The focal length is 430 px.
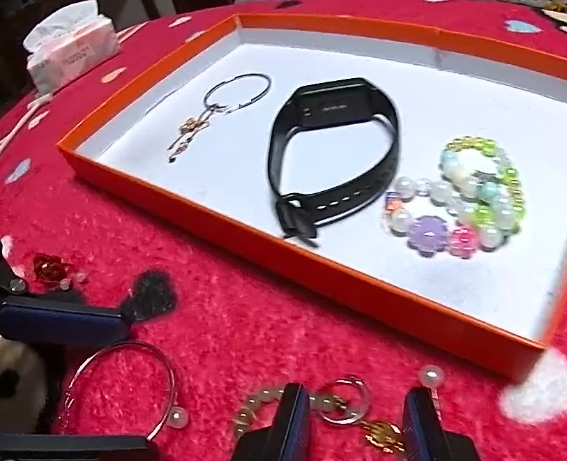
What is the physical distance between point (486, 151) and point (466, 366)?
0.115 meters

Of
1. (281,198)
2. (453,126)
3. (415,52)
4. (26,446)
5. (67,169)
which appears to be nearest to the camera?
(26,446)

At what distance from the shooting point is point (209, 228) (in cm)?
18.6

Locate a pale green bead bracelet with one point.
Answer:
[351,449]

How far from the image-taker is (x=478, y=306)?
144 mm

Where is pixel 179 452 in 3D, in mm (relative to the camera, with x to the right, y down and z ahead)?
(-40, 77, 135)

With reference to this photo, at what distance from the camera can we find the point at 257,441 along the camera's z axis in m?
0.093

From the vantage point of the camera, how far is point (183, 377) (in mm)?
157

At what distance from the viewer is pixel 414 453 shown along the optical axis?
3.62 inches

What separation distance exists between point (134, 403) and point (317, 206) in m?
0.110

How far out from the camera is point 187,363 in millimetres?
161

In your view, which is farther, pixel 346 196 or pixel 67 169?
pixel 67 169

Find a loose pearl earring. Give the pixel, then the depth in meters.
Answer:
(430,375), 0.130 meters

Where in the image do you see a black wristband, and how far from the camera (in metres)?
(330,156), 0.222 metres

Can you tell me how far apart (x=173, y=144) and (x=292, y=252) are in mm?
160

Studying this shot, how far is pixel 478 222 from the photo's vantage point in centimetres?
16.0

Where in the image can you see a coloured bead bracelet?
(462, 198)

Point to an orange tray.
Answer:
(387, 289)

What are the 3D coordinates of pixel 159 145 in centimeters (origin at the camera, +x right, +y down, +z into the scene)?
(-8.4, -5.8, 27.8)

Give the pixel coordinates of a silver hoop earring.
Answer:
(125, 390)

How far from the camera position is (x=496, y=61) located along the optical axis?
230 millimetres

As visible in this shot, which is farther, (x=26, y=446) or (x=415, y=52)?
(x=415, y=52)

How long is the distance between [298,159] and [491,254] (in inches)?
4.43
